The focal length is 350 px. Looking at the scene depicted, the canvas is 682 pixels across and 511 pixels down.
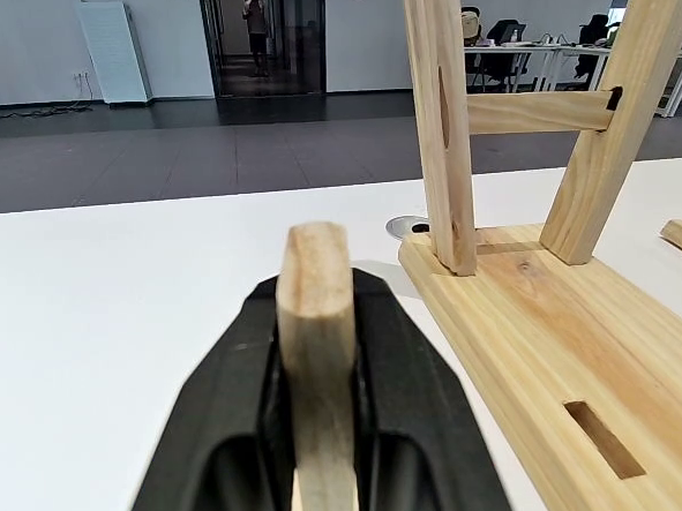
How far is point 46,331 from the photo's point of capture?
238 millimetres

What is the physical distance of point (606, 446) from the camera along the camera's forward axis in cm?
15.3

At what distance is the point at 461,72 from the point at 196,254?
10.13 inches

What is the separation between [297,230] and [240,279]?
8.74 inches

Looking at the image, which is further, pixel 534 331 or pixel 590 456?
pixel 534 331

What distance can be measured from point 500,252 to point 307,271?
10.41 inches

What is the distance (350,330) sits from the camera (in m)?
0.06

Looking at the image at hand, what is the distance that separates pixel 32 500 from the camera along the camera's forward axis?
14.6 centimetres

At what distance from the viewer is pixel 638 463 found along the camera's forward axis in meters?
0.14

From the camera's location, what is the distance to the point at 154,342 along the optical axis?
0.23 meters

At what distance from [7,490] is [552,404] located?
254 mm

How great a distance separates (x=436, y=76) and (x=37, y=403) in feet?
0.97

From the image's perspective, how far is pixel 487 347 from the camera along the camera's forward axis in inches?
7.84

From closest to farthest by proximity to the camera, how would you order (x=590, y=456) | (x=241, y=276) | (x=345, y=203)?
(x=590, y=456) → (x=241, y=276) → (x=345, y=203)

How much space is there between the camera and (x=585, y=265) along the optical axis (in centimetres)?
27.2

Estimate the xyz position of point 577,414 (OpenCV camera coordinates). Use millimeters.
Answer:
(117, 79, 167)

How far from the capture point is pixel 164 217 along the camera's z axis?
0.39m

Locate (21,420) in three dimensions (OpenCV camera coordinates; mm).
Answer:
(-168, 87, 180)

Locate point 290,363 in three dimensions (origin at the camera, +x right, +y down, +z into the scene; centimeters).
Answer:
(-0.9, 2.0, 6.3)

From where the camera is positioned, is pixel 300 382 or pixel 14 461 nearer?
pixel 300 382

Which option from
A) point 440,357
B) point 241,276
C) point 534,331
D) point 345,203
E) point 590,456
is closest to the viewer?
point 440,357

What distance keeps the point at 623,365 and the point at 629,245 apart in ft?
0.70

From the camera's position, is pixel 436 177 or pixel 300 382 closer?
pixel 300 382
